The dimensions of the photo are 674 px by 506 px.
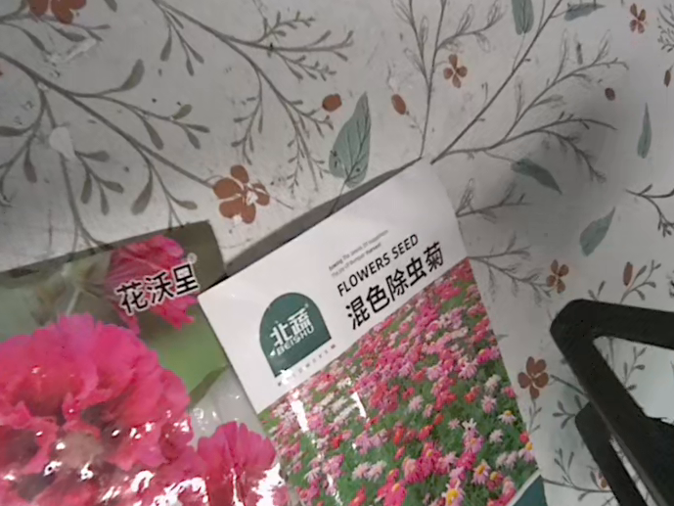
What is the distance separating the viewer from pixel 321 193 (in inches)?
9.59

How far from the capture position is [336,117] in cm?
24.8

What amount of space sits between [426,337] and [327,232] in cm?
6.1

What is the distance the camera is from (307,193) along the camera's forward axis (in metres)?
0.241

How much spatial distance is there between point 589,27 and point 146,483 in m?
0.275

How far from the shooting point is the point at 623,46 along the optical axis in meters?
0.341

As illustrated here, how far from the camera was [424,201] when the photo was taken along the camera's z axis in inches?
10.58

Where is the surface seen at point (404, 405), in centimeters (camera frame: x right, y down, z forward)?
(2.7, 5.9, 26.1)

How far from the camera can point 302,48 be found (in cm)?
24.1

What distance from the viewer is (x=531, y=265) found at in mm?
303

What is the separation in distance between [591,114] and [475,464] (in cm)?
16.7

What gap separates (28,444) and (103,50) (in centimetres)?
11.1

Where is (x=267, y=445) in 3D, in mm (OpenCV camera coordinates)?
(-25, 65, 229)

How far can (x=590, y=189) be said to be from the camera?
32.6cm

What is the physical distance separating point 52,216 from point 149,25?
0.206 feet

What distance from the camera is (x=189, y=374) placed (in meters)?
0.214

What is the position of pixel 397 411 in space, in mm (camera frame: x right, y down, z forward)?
(25, 61, 260)
